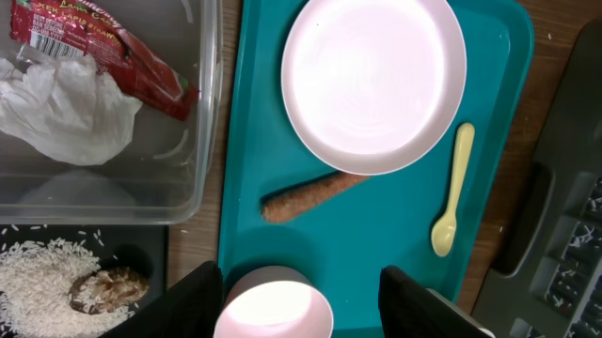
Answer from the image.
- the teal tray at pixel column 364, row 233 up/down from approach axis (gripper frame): 0.148 meters down.
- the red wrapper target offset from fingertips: 0.175 meters left; 0.068 meters up; 0.177 meters forward.
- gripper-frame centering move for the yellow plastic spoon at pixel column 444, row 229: 0.170 meters right; 0.151 meters down.
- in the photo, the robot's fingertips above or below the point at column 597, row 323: Above.
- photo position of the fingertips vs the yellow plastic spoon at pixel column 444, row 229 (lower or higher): Lower.
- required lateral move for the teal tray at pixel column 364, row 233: Right.
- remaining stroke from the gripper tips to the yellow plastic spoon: 0.224 meters.
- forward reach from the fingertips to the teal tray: 0.212 meters.
